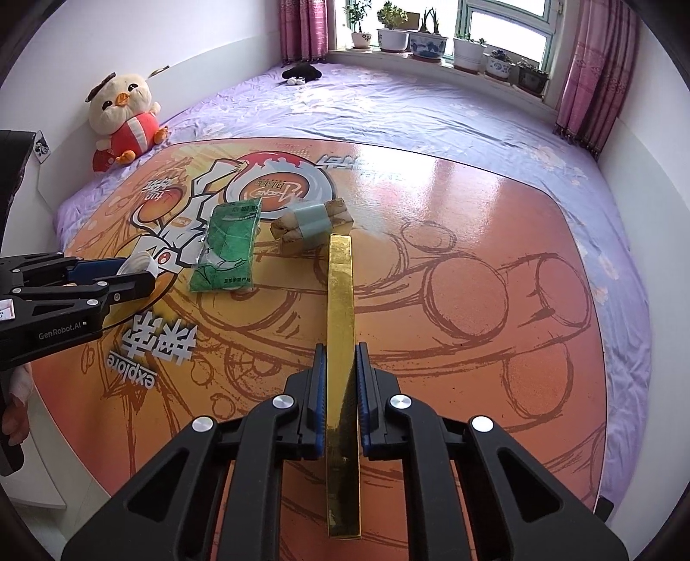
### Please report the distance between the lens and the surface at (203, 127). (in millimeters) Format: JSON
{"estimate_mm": 863}

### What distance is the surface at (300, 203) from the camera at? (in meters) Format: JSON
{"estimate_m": 0.205}

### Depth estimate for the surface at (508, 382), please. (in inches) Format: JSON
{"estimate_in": 4.7}

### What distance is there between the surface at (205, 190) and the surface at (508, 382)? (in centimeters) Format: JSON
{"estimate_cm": 29.5}

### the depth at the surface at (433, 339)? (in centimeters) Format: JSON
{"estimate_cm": 13.8}

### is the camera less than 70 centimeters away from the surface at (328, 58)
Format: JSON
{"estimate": false}

